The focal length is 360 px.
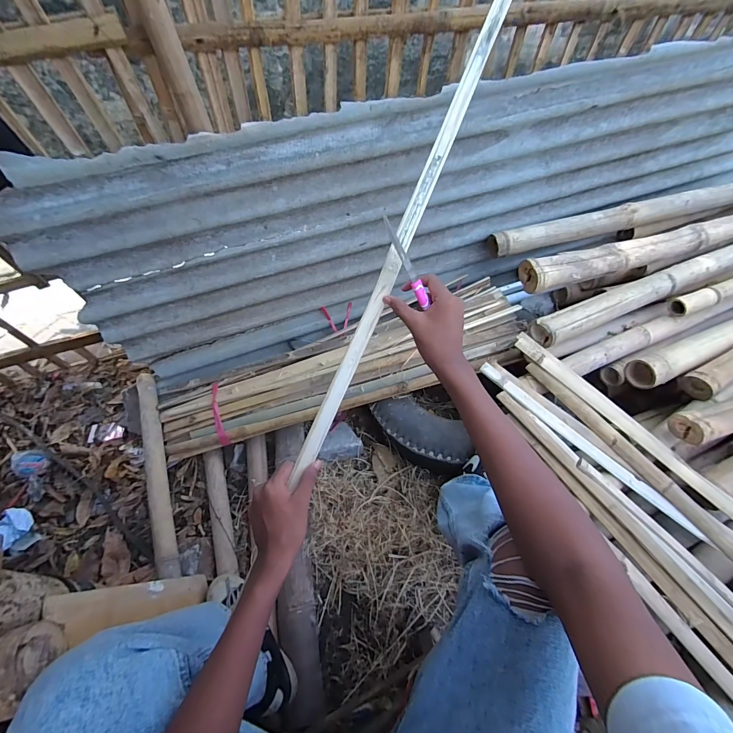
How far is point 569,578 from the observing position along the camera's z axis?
33.0 cm

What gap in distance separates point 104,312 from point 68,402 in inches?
18.76

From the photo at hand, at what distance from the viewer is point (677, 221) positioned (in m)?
1.11

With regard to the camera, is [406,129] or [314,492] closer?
[406,129]

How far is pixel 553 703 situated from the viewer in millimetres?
362

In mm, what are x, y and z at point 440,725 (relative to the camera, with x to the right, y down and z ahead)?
(85, 411, 406)

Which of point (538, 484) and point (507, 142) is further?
point (507, 142)

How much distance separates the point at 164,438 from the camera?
0.93 meters

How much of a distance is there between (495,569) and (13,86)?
116.4 cm

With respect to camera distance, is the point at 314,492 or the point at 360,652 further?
the point at 314,492

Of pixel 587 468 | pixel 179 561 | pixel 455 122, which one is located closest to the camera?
pixel 455 122

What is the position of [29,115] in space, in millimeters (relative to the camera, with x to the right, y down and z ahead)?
(-683, -509, 719)

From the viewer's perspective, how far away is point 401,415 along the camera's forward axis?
36.05 inches

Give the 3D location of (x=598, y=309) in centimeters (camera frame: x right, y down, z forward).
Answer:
(54.9, -13.4, 84.1)

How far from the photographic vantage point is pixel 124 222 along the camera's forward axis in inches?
29.25

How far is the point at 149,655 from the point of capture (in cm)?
38.3

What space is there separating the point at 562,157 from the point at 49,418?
5.440 ft

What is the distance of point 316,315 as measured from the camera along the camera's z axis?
3.491 feet

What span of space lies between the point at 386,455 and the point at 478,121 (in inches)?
33.40

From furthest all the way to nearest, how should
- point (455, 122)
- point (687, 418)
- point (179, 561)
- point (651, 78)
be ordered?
point (651, 78), point (179, 561), point (687, 418), point (455, 122)

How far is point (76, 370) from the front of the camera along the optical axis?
3.864ft

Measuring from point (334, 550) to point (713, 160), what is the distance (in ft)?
5.40

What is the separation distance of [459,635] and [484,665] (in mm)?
36
